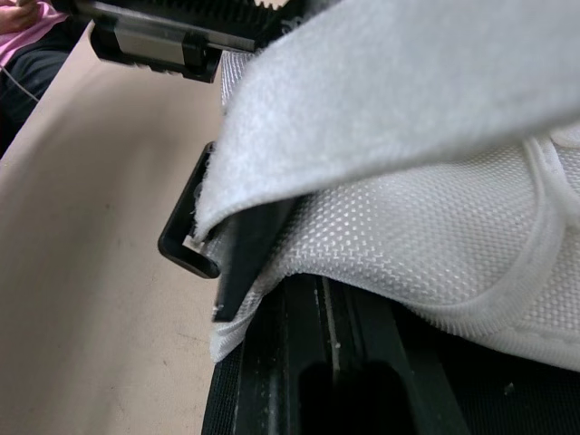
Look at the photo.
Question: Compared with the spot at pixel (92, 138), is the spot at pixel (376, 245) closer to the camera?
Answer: yes

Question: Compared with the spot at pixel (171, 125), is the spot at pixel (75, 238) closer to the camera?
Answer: yes

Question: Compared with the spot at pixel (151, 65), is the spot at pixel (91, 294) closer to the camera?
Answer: no

